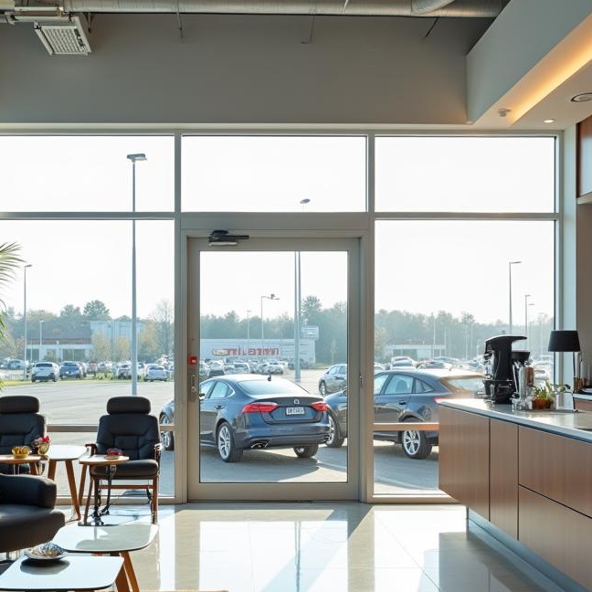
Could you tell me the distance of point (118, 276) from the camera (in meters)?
8.14

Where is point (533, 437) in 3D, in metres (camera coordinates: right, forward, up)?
(1.48, 5.39, -0.89)

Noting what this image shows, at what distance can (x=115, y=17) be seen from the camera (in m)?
7.99

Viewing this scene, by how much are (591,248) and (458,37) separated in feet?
7.68

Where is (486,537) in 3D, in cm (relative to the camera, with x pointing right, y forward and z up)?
(146, 653, -186)

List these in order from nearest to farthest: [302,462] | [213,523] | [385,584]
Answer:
1. [385,584]
2. [213,523]
3. [302,462]

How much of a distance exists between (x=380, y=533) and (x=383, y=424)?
5.68 ft

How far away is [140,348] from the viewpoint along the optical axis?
8.11 metres

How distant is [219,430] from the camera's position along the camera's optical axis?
8.08 metres

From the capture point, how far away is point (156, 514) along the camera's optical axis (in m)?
7.05

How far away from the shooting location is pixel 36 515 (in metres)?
5.06

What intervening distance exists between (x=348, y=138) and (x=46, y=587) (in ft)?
19.5

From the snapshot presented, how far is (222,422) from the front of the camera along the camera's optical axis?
8081 mm

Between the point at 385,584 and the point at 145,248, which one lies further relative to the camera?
the point at 145,248

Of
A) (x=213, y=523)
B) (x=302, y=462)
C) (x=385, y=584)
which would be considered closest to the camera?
(x=385, y=584)

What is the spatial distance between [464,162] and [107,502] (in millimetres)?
4681

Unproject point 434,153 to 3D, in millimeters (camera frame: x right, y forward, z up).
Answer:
(1330, 8477, 1366)

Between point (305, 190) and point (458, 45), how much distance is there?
1942 mm

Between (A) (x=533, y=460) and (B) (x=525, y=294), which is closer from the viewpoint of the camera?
(A) (x=533, y=460)

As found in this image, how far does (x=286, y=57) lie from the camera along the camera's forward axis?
814 cm

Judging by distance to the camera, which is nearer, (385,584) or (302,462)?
(385,584)

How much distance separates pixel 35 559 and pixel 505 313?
5.83 meters

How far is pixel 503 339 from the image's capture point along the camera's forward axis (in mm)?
6968
